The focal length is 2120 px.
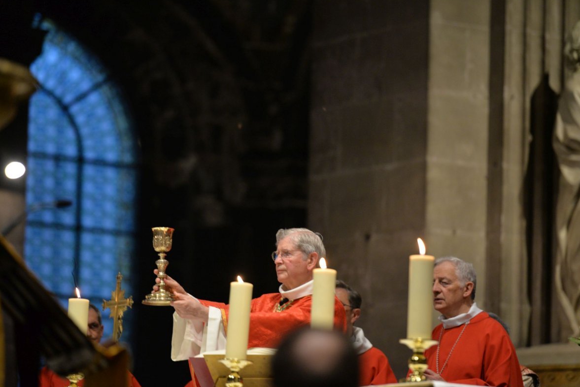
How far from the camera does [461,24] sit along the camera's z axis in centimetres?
1627

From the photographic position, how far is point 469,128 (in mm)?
16052

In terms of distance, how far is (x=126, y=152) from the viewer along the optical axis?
88.1 ft

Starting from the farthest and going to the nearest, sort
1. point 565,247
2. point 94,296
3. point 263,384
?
point 94,296 → point 565,247 → point 263,384

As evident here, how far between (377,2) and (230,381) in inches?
394

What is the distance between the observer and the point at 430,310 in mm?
7361

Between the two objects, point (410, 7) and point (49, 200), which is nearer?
point (410, 7)

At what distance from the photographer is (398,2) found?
16.9 meters

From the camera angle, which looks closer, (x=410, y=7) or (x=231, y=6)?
(x=410, y=7)

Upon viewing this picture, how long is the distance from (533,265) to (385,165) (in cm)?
153

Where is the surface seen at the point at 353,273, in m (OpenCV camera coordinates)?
(0.50, 0.63, 16.70)

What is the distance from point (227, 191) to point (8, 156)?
14.6ft

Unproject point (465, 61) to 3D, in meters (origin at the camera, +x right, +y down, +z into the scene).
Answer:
(1.34, -1.00, 16.18)

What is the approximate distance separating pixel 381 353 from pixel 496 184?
3309 millimetres

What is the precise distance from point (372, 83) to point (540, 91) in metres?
1.60

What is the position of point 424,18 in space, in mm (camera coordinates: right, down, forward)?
(1029, -1341, 16313)

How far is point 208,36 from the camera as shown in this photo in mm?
26910

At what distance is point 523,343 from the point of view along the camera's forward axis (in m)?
15.5

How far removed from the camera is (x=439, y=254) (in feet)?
50.4

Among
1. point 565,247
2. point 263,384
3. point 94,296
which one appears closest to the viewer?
point 263,384

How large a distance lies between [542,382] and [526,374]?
8.57ft

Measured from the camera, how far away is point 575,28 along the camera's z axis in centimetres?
1484

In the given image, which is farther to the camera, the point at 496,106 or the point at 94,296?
the point at 94,296
